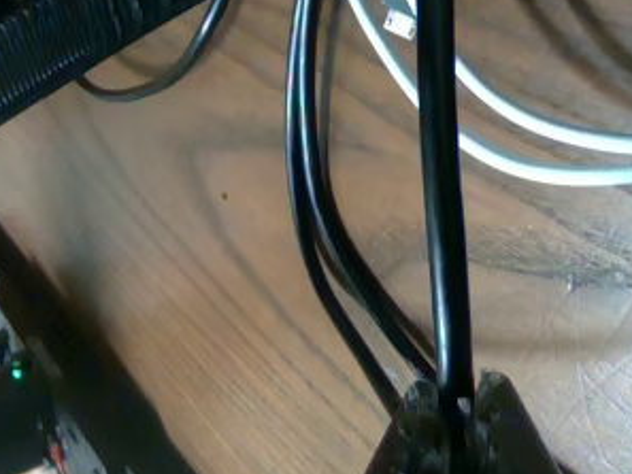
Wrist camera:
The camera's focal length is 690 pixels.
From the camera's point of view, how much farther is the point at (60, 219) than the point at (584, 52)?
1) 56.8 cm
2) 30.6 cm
2)

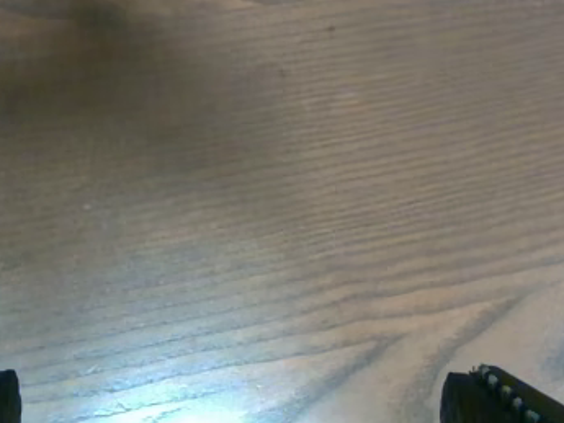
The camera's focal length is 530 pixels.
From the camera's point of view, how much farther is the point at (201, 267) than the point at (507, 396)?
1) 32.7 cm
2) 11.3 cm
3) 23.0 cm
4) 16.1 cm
4)

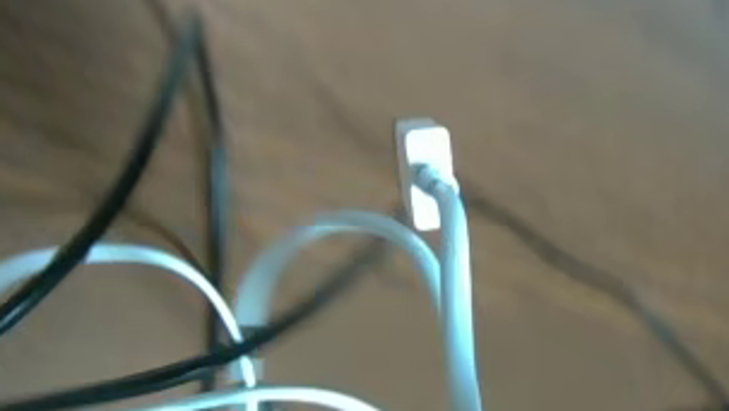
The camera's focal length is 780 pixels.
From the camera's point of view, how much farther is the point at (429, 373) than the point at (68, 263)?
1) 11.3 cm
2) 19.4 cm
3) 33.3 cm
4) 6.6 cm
4)

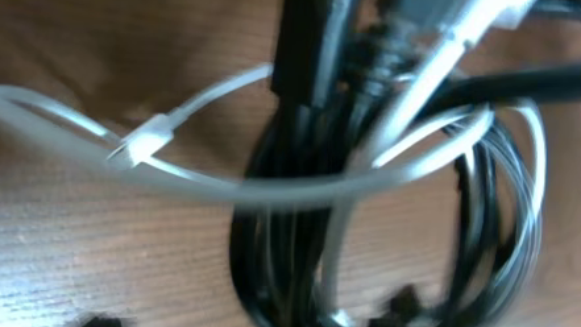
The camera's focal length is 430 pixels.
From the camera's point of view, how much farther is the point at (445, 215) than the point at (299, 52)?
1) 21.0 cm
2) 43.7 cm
1)

